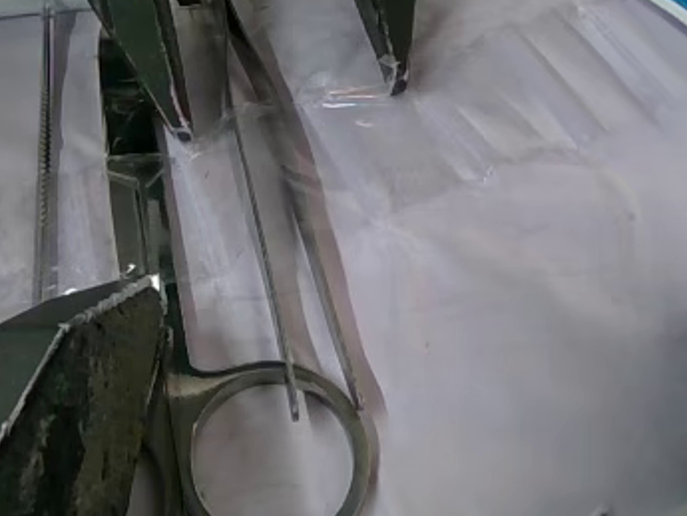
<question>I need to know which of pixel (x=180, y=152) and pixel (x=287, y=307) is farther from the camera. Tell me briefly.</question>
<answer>My answer is pixel (x=180, y=152).</answer>
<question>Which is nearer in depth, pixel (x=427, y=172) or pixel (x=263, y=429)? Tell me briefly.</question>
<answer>Pixel (x=263, y=429) is the nearer one.</answer>
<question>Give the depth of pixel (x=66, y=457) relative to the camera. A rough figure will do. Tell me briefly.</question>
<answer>That's 3 inches.</answer>
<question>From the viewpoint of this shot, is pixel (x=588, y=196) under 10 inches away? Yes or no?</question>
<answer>yes</answer>
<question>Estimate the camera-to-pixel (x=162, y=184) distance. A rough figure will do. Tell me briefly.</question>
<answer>Somewhere near 5 inches.</answer>
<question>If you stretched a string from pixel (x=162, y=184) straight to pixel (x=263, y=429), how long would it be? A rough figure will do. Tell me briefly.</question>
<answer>Roughly 2 inches.</answer>
